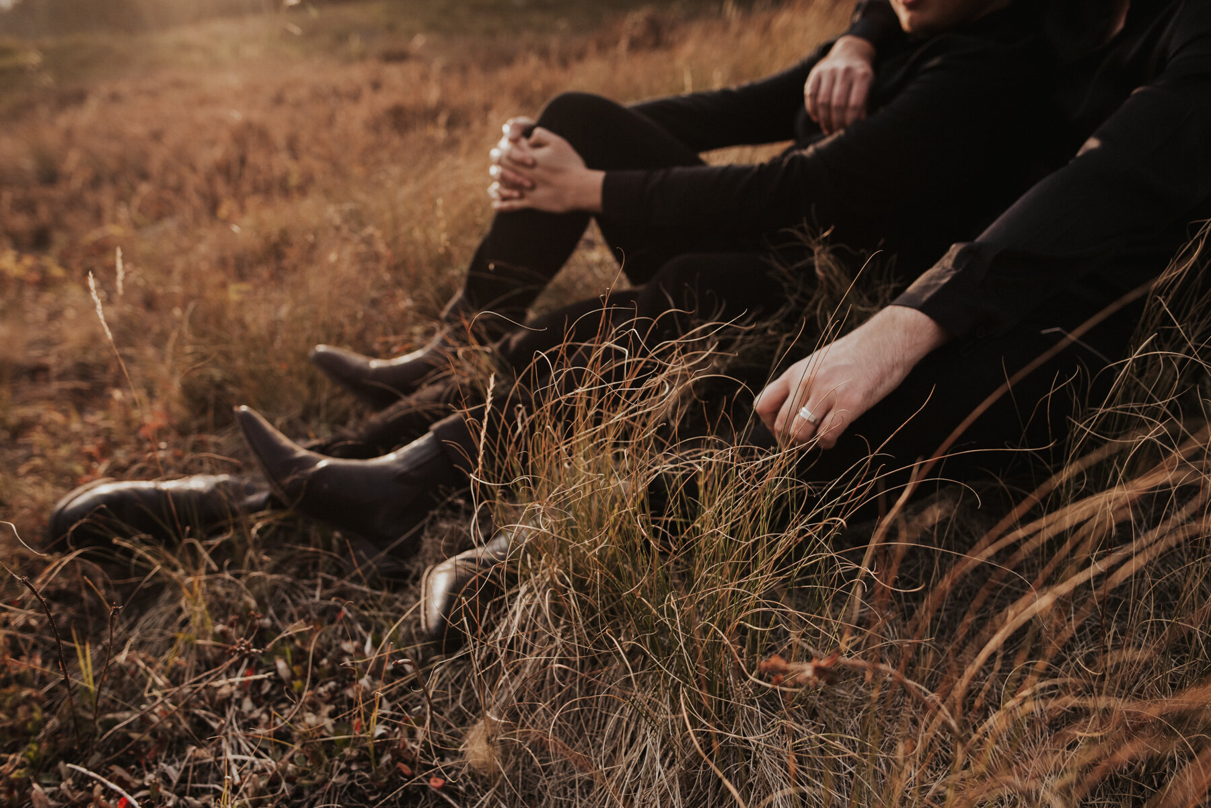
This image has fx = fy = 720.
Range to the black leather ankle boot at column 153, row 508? approximately 71 cm
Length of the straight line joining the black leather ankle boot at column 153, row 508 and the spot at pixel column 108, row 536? approximately 5 cm
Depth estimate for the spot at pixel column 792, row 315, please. approximately 73 cm
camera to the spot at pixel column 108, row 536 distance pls approximately 70 cm
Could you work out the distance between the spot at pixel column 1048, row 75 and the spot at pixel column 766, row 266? approximately 30 cm
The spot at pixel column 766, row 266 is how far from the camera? approximately 69 cm
